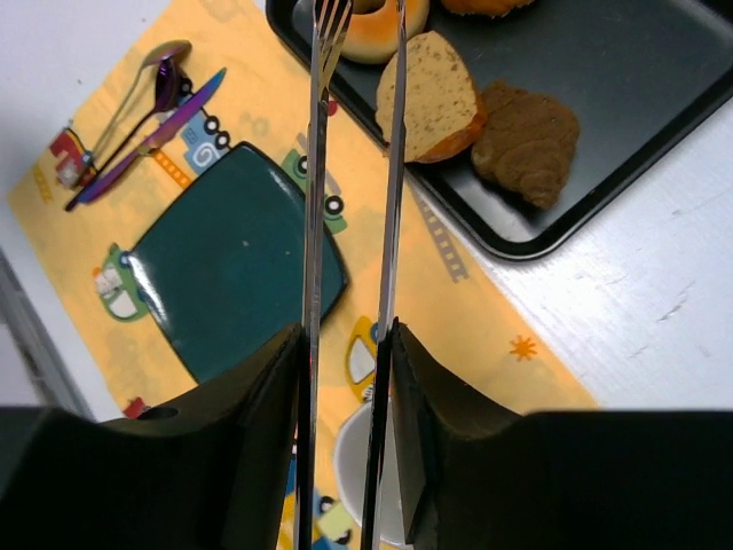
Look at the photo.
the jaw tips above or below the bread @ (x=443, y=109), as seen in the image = below
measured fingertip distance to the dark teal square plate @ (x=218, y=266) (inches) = 11.6
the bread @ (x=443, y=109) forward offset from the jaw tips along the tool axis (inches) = 8.2
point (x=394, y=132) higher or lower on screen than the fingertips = higher
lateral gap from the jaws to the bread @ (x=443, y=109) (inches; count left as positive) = -2.3
